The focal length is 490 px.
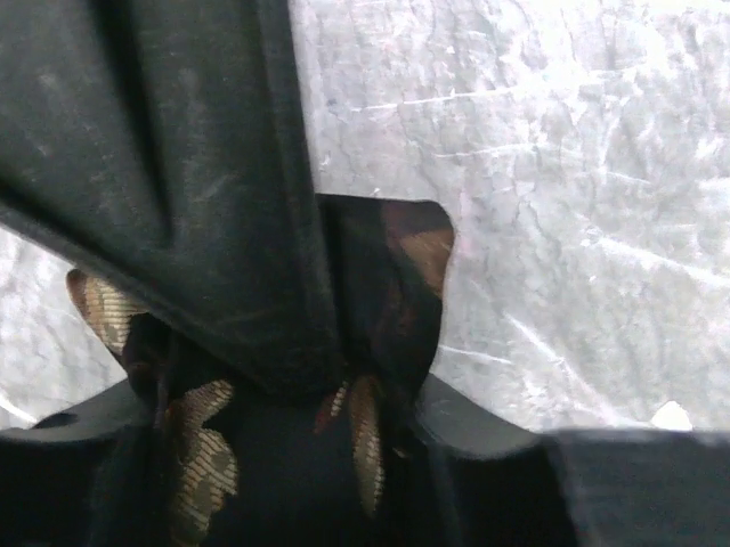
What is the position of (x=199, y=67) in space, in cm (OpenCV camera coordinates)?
(-2.2, -2.7, 6.3)

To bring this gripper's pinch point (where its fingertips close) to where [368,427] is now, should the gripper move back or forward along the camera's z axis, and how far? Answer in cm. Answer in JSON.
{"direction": "back", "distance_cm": 6.2}

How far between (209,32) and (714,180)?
0.572 ft

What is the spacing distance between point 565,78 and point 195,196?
0.16 m

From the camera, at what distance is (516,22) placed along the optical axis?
18.9 centimetres

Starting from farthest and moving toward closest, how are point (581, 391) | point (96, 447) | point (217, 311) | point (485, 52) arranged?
point (485, 52), point (581, 391), point (217, 311), point (96, 447)

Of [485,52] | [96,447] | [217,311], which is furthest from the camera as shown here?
[485,52]

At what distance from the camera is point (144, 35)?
6.1 cm

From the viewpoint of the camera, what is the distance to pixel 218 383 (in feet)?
0.29

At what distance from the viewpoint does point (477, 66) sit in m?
0.18

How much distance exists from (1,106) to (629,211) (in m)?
0.17

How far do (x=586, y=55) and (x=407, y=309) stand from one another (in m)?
0.15

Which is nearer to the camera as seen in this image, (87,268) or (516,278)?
(87,268)

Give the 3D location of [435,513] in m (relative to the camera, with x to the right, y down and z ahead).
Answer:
(0.009, 0.033, 0.067)

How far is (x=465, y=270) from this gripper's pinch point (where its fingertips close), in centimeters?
5.9

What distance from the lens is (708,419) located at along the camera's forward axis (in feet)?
0.51

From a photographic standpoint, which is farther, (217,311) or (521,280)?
(521,280)

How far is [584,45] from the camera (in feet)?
0.61

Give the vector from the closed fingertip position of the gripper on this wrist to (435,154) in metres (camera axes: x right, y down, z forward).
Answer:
(0.044, -0.061, 0.030)

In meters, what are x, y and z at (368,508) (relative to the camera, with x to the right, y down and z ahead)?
(0.001, 0.040, 0.084)

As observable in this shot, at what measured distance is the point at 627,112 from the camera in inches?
7.05

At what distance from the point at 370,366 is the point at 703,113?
163mm

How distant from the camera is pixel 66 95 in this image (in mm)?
60

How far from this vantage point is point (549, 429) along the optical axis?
6.12 inches

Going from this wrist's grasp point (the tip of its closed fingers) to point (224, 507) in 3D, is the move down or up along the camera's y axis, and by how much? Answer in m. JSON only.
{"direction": "down", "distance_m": 0.022}

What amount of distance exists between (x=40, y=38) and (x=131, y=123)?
1.4cm
